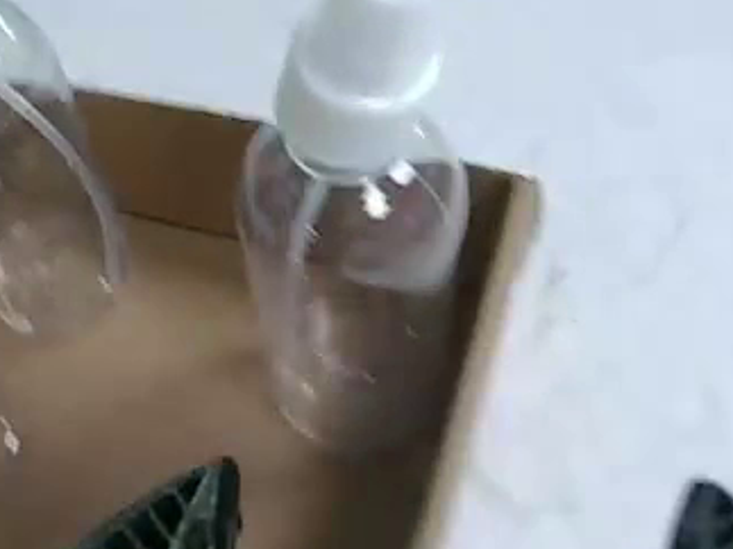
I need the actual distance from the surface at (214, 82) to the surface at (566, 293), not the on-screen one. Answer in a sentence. The 3D distance between the surface at (214, 82) and the surface at (566, 293) comes to 12.6 centimeters.
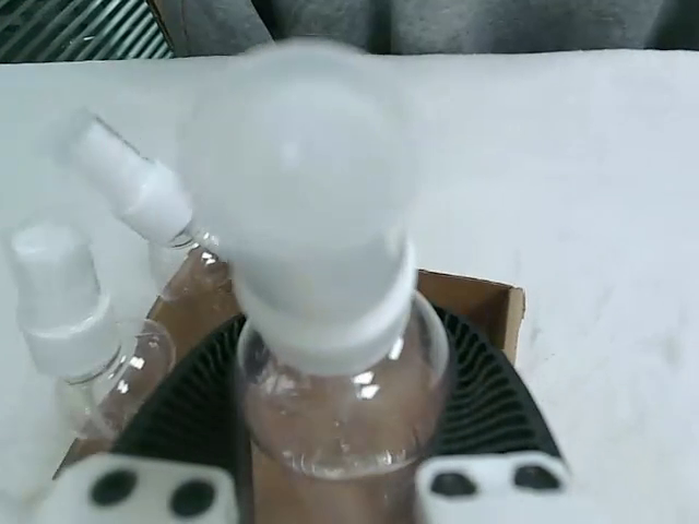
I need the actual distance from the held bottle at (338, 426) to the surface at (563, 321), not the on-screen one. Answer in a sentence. The 3D distance between the held bottle at (338, 426) and the surface at (563, 321) comes to 18.3 centimeters.
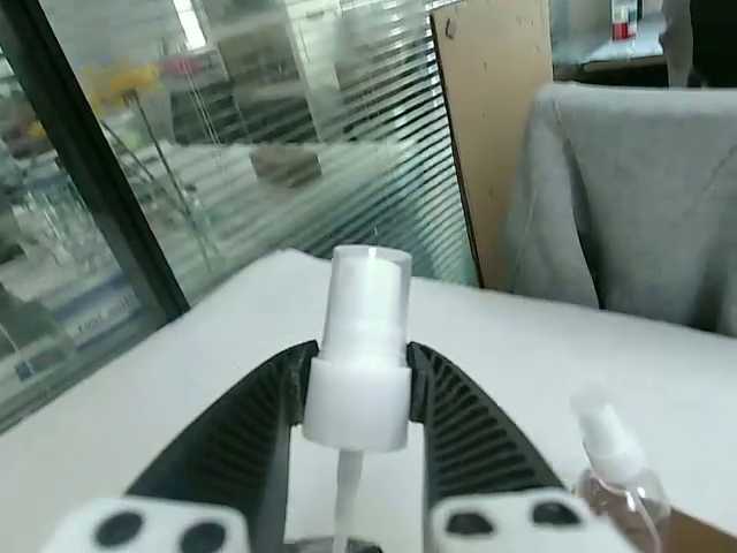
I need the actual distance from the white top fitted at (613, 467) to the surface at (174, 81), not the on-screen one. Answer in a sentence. The 3D distance between the white top fitted at (613, 467) and the surface at (174, 81) comes to 73.1 centimeters.
